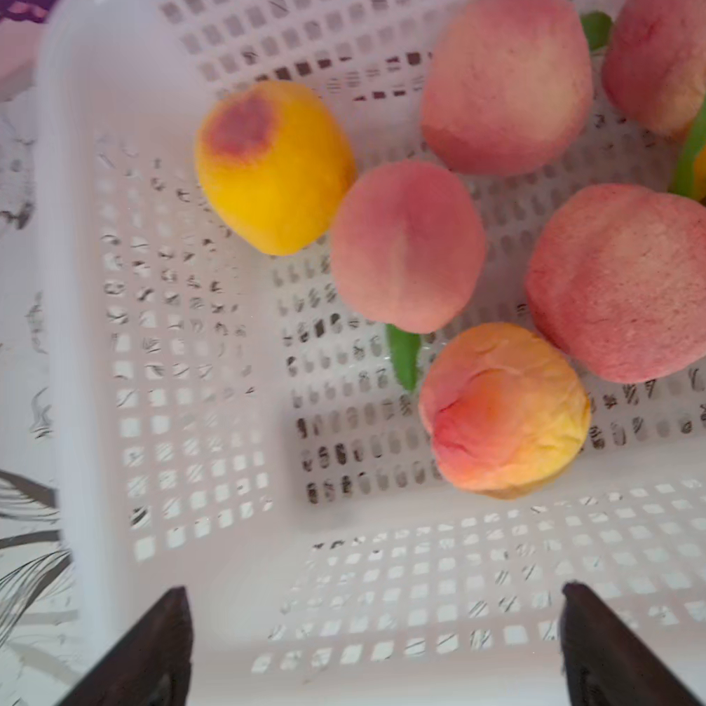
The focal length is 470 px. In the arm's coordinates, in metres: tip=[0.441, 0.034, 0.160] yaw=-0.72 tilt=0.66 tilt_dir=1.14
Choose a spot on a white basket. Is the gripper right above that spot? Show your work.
White basket: at (439, 663)
Spot straight below the gripper: (439, 505)
Offset right in the image ≈ 0.008 m
Offset up in the image ≈ -0.029 m
Image right, in the arm's axes = (cos(yaw), sin(yaw)) = (cos(-0.72), sin(-0.72)) = (0.752, -0.659)
Image up, in the arm's axes = (-sin(yaw), cos(yaw)) = (0.659, 0.752)
Move = offset right × image right + offset up × image up = 0.008 × (0.752, -0.659) + (-0.029) × (0.659, 0.752) = (-0.013, -0.027) m
Target = tip + move = (0.441, 0.034) + (-0.013, -0.027) = (0.428, 0.007) m
Length of the move = √((-0.013)² + (-0.027)²) = 0.030 m
Lined up (within 0.02 m)? 0.030 ≥ 0.02, so no
